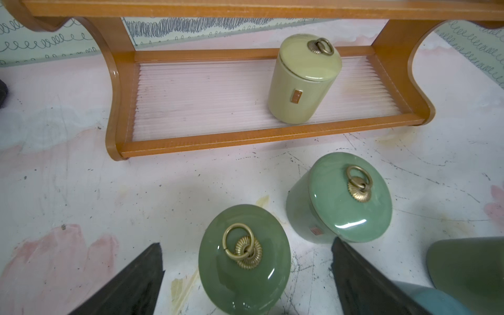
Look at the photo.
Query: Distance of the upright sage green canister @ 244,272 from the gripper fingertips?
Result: 4.6 cm
